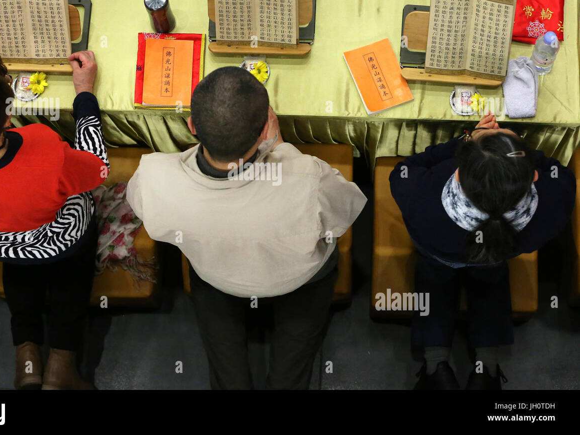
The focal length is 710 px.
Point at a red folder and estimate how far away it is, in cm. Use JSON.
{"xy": [142, 69], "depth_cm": 213.7}
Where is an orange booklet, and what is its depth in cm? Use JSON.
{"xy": [378, 76], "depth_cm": 210.4}
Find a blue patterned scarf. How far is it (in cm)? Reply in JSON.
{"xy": [478, 215], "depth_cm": 171.2}
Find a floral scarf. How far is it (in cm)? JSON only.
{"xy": [119, 233], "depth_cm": 222.1}
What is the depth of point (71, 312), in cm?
216.8
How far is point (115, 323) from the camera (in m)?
2.501
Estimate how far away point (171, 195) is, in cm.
171.2
